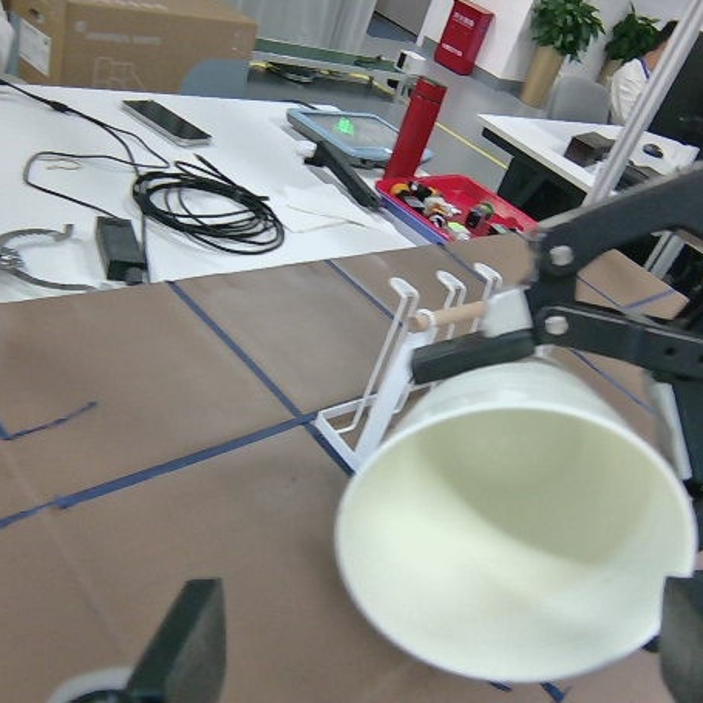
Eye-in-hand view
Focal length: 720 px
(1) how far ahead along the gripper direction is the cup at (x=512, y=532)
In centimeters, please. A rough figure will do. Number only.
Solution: 7
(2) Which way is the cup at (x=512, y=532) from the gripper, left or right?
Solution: right
